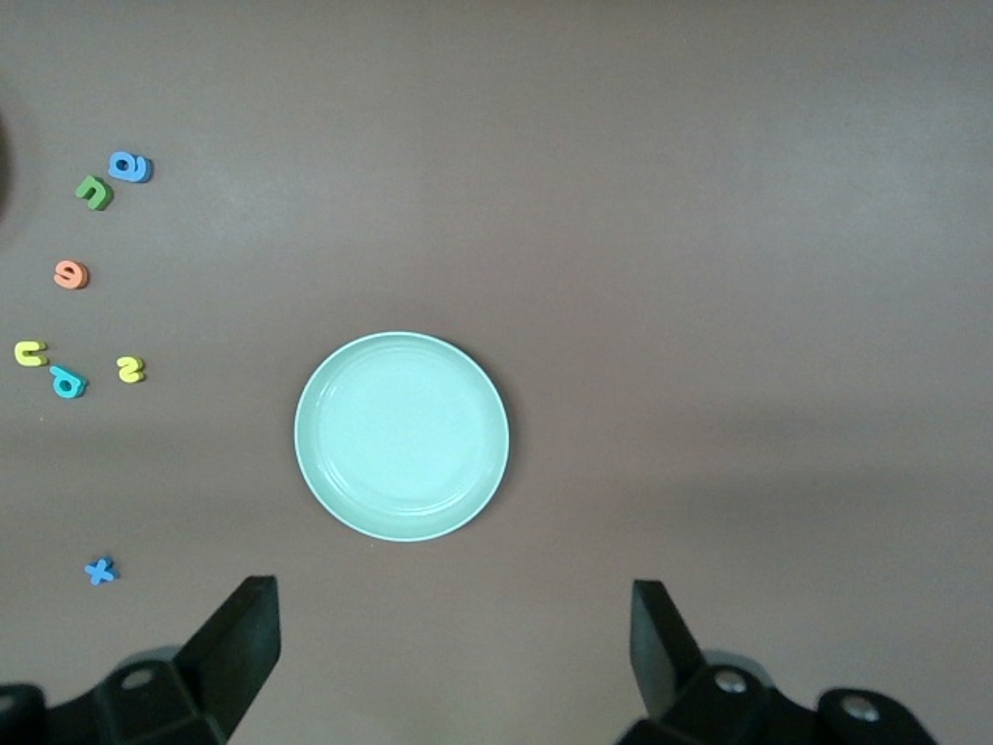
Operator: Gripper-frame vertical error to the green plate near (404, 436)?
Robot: down: 4.7 centimeters
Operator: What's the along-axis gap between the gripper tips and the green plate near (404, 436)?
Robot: ~40.9 centimeters
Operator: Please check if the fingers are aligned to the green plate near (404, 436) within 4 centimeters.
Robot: no
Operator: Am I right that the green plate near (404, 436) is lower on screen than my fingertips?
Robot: no
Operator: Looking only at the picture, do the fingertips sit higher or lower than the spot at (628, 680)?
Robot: higher
